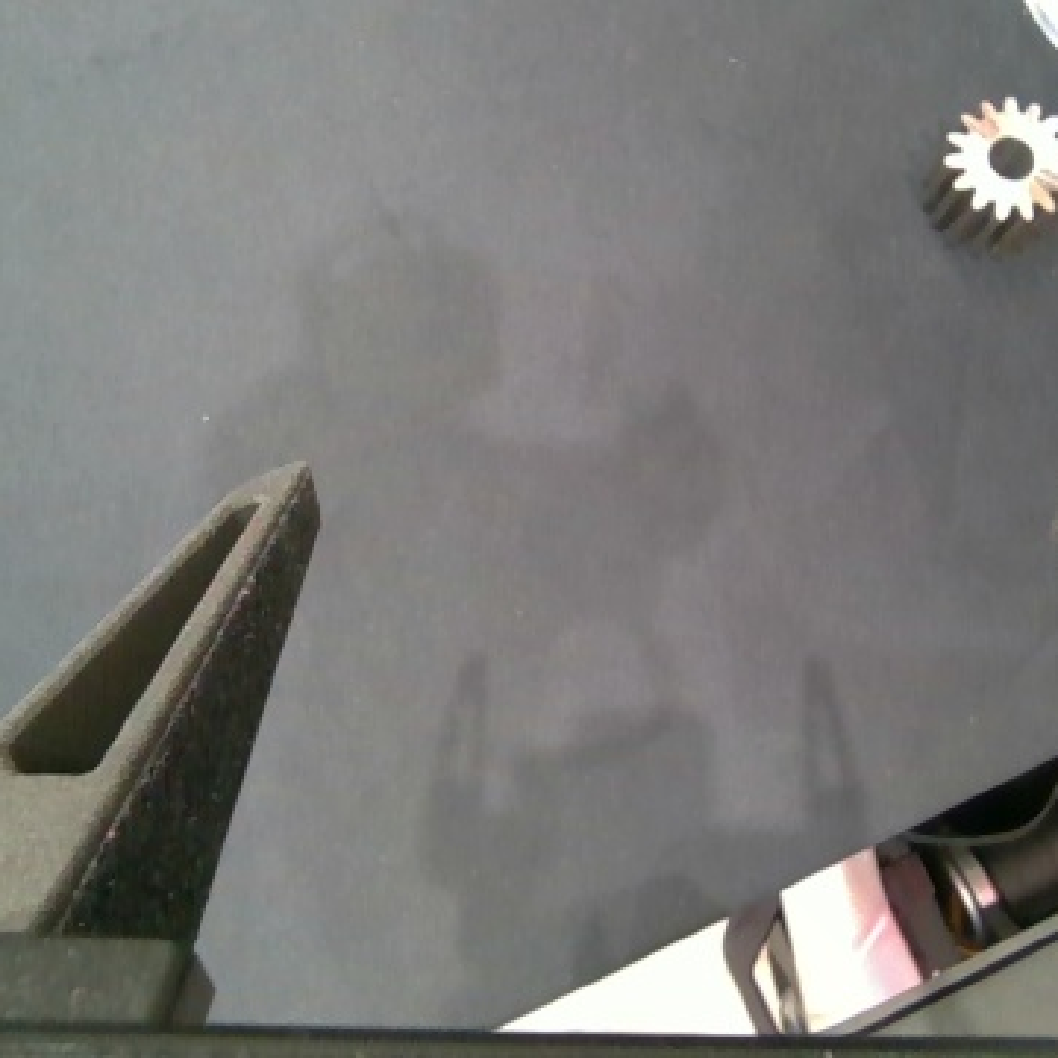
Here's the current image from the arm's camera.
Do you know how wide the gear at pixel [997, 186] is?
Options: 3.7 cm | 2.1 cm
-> 3.7 cm
